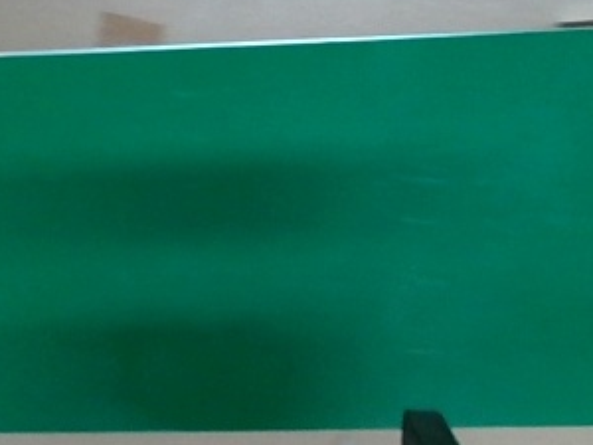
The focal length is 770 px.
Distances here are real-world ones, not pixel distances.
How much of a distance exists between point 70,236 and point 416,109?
13.5 centimetres

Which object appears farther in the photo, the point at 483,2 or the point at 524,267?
the point at 483,2

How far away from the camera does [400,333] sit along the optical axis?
0.294 m

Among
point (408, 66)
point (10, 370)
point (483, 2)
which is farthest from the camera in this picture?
point (483, 2)

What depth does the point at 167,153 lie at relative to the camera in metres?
0.276

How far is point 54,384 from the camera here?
0.971ft

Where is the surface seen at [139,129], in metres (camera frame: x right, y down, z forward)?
(-0.057, -0.034, 0.274)

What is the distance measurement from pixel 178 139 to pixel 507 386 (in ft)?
0.503

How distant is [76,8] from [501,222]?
0.663 ft

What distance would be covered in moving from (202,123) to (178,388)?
0.103 m

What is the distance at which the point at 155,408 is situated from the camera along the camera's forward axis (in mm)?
299

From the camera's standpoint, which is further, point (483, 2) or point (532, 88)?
point (483, 2)

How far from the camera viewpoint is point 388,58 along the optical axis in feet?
0.882

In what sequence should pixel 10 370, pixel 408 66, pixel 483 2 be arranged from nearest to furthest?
1. pixel 408 66
2. pixel 10 370
3. pixel 483 2

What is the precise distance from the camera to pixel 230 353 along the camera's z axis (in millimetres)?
294

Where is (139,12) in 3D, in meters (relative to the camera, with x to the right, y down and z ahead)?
(-0.070, -0.094, 0.331)

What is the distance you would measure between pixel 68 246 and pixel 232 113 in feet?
0.261

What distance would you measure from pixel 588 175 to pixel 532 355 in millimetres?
70

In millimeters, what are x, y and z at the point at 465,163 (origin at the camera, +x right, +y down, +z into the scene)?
(60, -22, 279)

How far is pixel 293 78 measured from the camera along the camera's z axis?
10.63 inches

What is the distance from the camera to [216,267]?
28.7 centimetres

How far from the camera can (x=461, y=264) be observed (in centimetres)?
28.8

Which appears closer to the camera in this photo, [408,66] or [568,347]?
[408,66]
